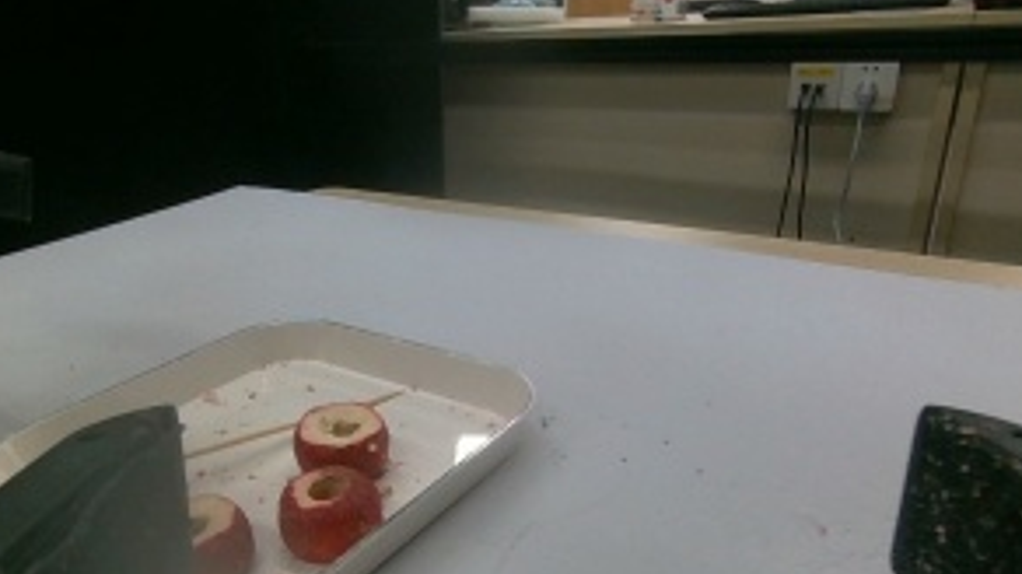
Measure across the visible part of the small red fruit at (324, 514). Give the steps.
Physical span ~ 2.7 cm
Edges: (281, 514), (379, 514)
Apparent span = 379 - 281 = 98 px
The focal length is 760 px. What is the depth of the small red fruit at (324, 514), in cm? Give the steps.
Distance from the camera = focal length * physical span / apparent span = 760 * 2.7 / 98 = 20.9 cm
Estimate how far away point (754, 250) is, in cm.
50.7
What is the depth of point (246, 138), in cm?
125.4
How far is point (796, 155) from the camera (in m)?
1.394
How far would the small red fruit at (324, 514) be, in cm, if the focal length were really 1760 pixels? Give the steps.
Distance from the camera = focal length * physical span / apparent span = 1760 * 2.7 / 98 = 48.5 cm
